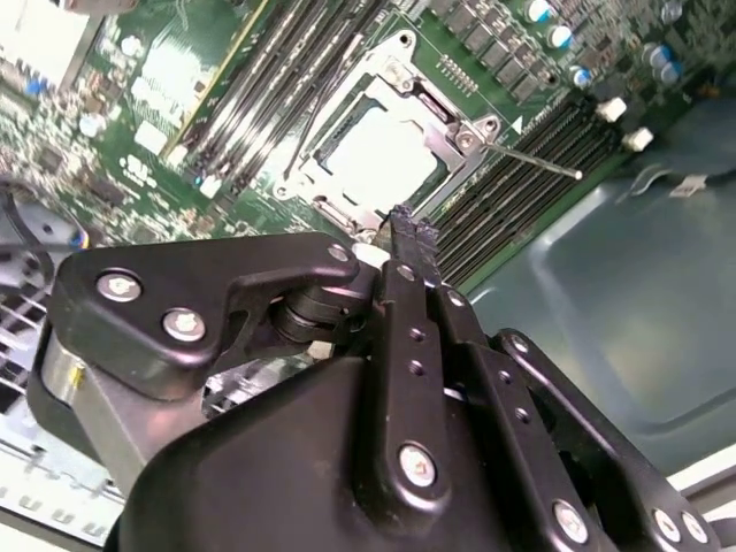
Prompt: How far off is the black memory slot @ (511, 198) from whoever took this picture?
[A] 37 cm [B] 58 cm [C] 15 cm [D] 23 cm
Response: D

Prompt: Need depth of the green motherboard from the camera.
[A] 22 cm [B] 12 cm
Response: A

